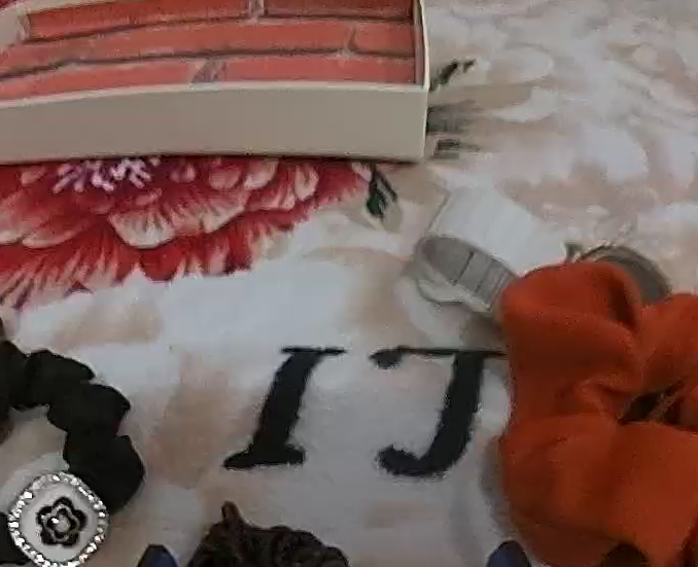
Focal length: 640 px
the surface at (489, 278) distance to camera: 18 cm
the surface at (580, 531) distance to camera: 11 cm
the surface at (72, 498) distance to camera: 13 cm
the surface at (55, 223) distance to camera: 24 cm
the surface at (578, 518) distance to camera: 11 cm
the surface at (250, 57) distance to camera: 37 cm
